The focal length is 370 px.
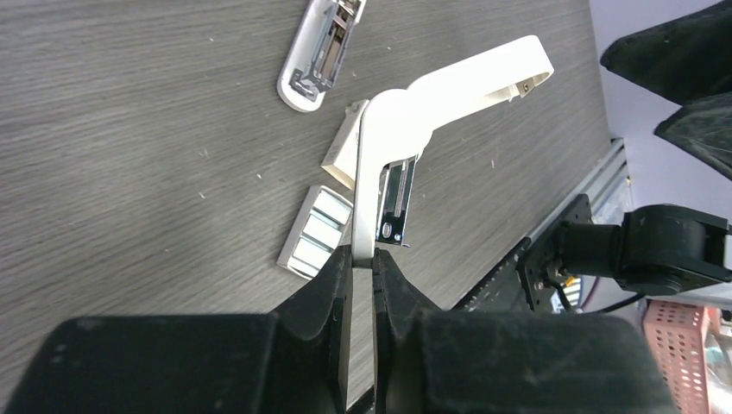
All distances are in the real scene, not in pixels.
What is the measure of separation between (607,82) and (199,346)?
0.72m

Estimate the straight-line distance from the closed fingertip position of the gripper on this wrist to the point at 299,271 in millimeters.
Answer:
83

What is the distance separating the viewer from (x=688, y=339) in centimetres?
63.6

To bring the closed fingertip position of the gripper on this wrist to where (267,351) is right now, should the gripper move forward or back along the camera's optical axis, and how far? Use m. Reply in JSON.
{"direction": "back", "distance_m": 0.115}

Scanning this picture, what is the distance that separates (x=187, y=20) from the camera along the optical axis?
19.4 centimetres

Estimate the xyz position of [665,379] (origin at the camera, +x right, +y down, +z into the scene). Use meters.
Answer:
(0.553, 0.317, 0.680)

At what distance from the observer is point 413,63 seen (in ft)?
1.00

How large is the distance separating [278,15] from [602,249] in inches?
15.85

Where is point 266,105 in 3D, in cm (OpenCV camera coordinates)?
(-6.0, -6.1, 22.2)

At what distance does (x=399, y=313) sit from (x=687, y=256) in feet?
1.31

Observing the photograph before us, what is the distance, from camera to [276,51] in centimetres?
22.6

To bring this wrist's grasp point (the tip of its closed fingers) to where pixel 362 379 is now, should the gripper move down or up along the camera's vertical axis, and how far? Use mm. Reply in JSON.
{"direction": "down", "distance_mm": 106}

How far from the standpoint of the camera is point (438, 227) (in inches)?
12.77

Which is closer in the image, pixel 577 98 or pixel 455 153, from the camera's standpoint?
pixel 455 153

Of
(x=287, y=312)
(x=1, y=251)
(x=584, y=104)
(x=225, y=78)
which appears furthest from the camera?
(x=584, y=104)

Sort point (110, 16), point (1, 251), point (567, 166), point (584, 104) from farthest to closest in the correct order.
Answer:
1. point (584, 104)
2. point (567, 166)
3. point (110, 16)
4. point (1, 251)

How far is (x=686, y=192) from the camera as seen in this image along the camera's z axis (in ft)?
2.00

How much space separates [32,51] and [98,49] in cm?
2.4

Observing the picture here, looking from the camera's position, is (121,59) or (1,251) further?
(121,59)

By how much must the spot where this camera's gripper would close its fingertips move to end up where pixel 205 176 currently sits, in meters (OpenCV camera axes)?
(-0.083, -0.035, 0.051)

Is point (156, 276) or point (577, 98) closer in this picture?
point (156, 276)

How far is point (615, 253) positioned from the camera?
1.318 feet

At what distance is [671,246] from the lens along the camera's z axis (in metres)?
0.35

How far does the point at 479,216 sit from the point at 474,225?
13mm

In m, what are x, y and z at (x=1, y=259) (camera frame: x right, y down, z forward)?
(-0.147, 0.021, 0.149)

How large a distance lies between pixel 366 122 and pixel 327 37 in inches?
4.65

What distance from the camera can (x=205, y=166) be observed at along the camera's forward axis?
0.654ft
